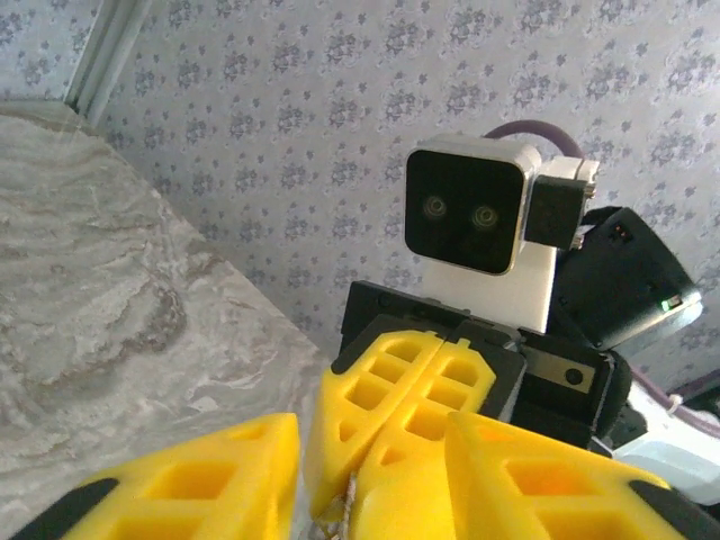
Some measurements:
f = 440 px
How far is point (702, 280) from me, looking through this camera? 22 inches
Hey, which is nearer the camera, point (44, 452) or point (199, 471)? Point (199, 471)
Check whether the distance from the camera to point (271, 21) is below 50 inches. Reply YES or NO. YES
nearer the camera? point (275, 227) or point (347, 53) Point (347, 53)
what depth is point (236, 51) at 26 inches
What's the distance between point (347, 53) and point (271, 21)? 5 inches
